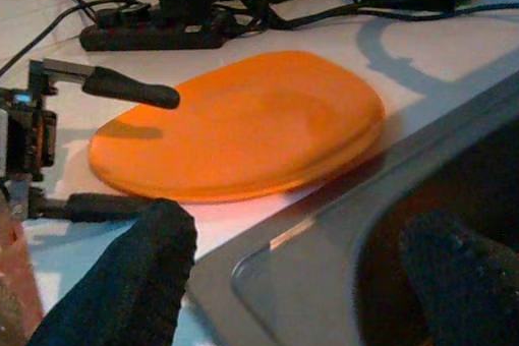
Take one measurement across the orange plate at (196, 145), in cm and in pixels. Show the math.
Physical size ≈ 21.9 cm
Edges: (98, 176), (373, 91)
Size in the image = sqrt((373 - 98)^2 + (176 - 91)^2) = 288 px
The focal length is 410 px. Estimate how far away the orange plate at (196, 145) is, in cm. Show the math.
Distance from the camera = focal length * physical size / size in the image = 410 * 21.9 / 288 = 31.2 cm
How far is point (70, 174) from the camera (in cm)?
34.5
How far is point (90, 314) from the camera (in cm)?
6.2
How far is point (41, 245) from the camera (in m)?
0.27
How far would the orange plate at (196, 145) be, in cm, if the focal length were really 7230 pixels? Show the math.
Distance from the camera = focal length * physical size / size in the image = 7230 * 21.9 / 288 = 549.8 cm
